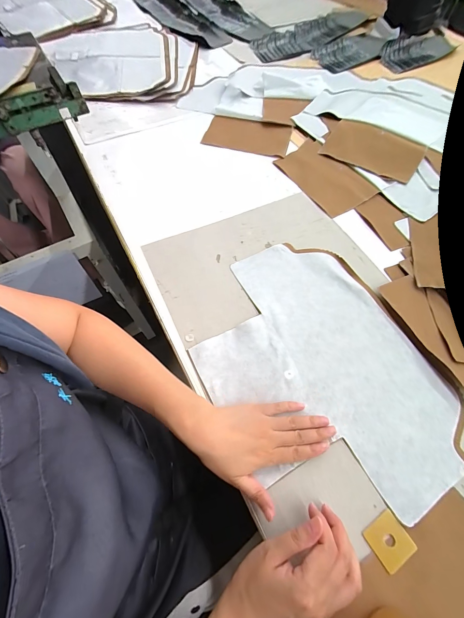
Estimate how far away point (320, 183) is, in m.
0.596
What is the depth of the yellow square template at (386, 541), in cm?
31.0
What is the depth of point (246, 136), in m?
0.665
